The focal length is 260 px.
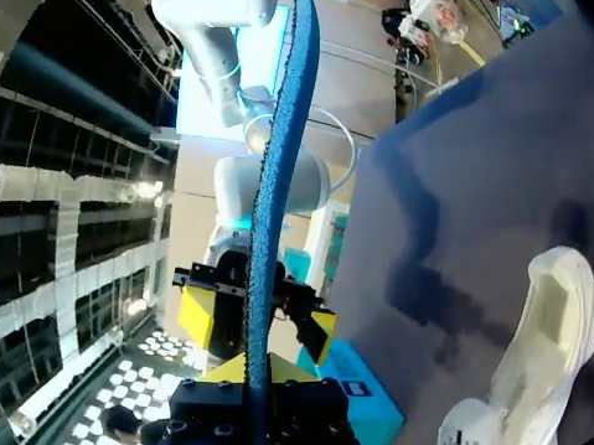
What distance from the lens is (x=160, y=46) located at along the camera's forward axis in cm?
477.3

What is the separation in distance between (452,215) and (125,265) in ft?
21.546

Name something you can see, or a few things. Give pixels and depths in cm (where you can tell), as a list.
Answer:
- insole [269,248]: 7.5 cm
- shoe [521,371]

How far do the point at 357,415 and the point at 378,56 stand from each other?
2.792 metres

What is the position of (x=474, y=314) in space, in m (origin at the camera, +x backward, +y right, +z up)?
(-0.303, 0.265, -0.121)

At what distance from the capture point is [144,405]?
3867 mm

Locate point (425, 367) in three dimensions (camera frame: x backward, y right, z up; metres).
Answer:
(-0.360, 0.231, -0.235)

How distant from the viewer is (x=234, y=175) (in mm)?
369

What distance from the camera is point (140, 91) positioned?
4.893 metres

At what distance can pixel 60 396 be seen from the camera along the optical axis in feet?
8.321

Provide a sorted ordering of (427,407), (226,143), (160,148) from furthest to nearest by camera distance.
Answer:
(160,148), (226,143), (427,407)

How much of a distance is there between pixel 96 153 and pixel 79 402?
5.286m

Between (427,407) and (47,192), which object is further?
(47,192)

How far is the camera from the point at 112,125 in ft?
14.976

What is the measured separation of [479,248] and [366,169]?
2.081 ft

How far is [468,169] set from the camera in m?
0.387

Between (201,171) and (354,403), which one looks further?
(201,171)

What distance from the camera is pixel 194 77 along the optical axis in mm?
1445
